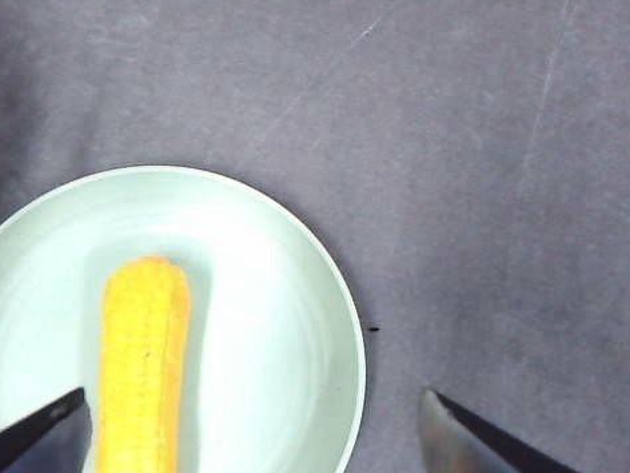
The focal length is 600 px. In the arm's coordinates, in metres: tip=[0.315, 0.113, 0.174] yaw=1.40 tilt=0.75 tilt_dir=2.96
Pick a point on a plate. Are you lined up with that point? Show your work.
Plate: pixel (283, 368)
Where the gripper would land if it went straight down: (248, 468)
Error right in the image ≈ 0.017 m
Error up in the image ≈ 0.048 m
Image right, in the arm's axes = (cos(yaw), sin(yaw)) = (cos(1.40), sin(1.40)) = (0.170, 0.985)
Image up, in the arm's axes = (-sin(yaw), cos(yaw)) = (-0.985, 0.170)
Move = error right × image right + error up × image up = 0.017 × (0.170, 0.985) + 0.048 × (-0.985, 0.170) = (-0.044, 0.025) m
New position = tip + move = (0.315, 0.113) + (-0.044, 0.025) = (0.271, 0.138) m
Length of the move = √((-0.044)² + 0.025²) = 0.051 m
Lined up (within 0.02 m)? 0.051 ≥ 0.02, so no
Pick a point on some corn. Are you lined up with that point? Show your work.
Corn: pixel (142, 408)
Where the gripper would land if it went straight down: (248, 468)
Error right in the image ≈ -0.045 m
Error up in the image ≈ 0.021 m
Image right, in the arm's axes = (cos(yaw), sin(yaw)) = (cos(1.40), sin(1.40)) = (0.170, 0.985)
Image up, in the arm's axes = (-sin(yaw), cos(yaw)) = (-0.985, 0.170)
Move = error right × image right + error up × image up = -0.045 × (0.170, 0.985) + 0.021 × (-0.985, 0.170) = (-0.028, -0.041) m
New position = tip + move = (0.315, 0.113) + (-0.028, -0.041) = (0.287, 0.072) m
Length of the move = √((-0.028)² + (-0.041)²) = 0.050 m
Lined up (within 0.02 m)? 0.050 ≥ 0.02, so no
